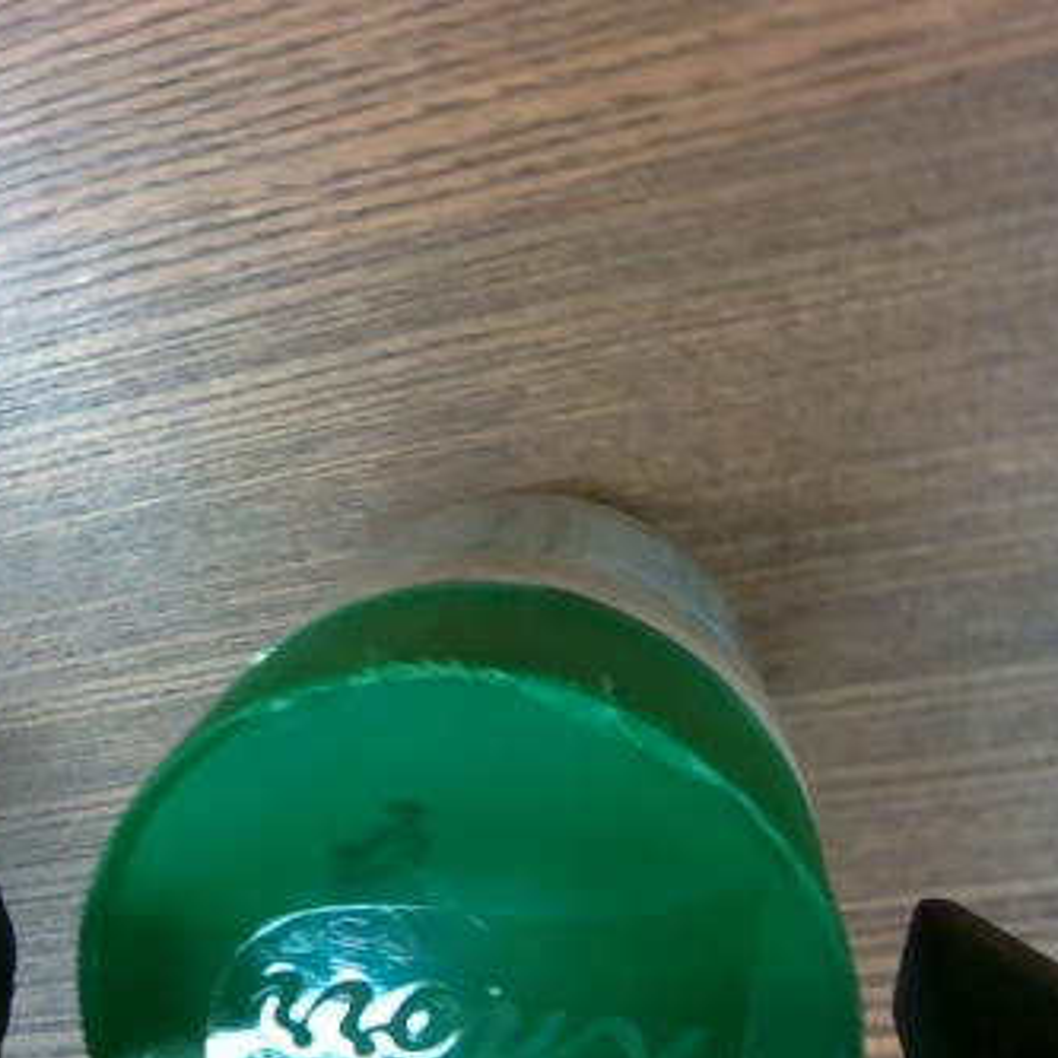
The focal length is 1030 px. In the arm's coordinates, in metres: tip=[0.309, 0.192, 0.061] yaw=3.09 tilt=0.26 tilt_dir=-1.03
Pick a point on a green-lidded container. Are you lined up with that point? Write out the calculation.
Green-lidded container: at (459, 916)
Spot straight below the gripper: (451, 948)
Gap right in the image ~ 0.002 m
Gap up in the image ~ 0.012 m
Image right, in the arm's axes = (cos(yaw), sin(yaw)) = (cos(3.09), sin(3.09)) = (-0.999, 0.052)
Image up, in the arm's axes = (-sin(yaw), cos(yaw)) = (-0.052, -0.999)
Move = gap right * image right + gap up * image up = 0.002 * (-0.999, 0.052) + 0.012 * (-0.052, -0.999) = (-0.003, -0.012) m
Target = tip + move = (0.309, 0.192) + (-0.003, -0.012) = (0.306, 0.180) m
Distance to move = sqrt((-0.003)**2 + (-0.012)**2) = 0.012 m
Lined up (within 0.02 m)? 0.012 < 0.02, so yes
